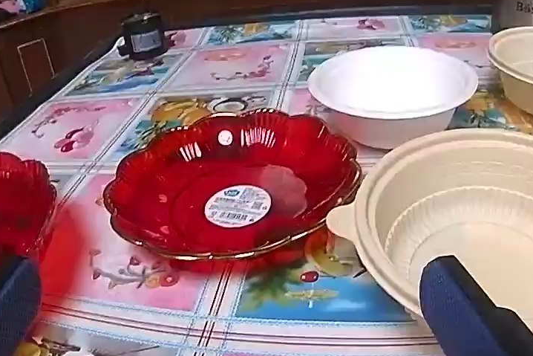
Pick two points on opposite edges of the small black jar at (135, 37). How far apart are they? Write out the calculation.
Physical size ≈ 6.6 cm
Endpoints: (119, 37), (166, 37)
Size in the image = 166 - 119 = 47 px
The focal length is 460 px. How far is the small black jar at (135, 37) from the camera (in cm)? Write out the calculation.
Depth = focal length × physical size / size in the image = 460 × 6.6 / 47 = 64.6 cm
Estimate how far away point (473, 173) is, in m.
0.236
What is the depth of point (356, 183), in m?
0.250
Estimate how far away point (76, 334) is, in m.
0.213
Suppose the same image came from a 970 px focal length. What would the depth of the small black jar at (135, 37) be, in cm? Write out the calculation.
Depth = focal length × physical size / size in the image = 970 × 6.6 / 47 = 136.2 cm
